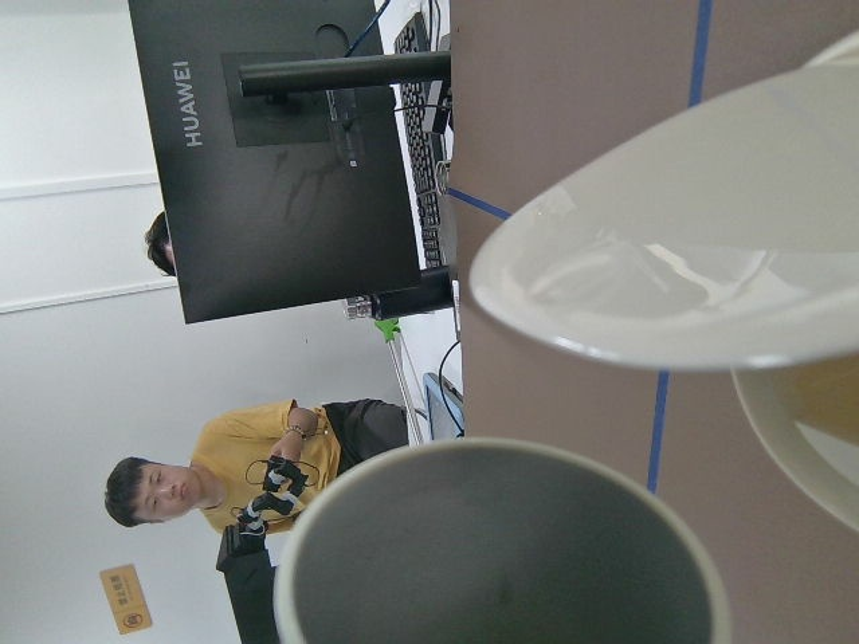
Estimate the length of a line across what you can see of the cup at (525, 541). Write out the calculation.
Real size ~ 9.1 cm
Endpoints: (287, 541), (698, 541)
Apparent size = 698 - 287 = 411 px
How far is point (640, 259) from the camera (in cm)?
9.9
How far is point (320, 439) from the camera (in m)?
2.119
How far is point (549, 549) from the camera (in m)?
0.156
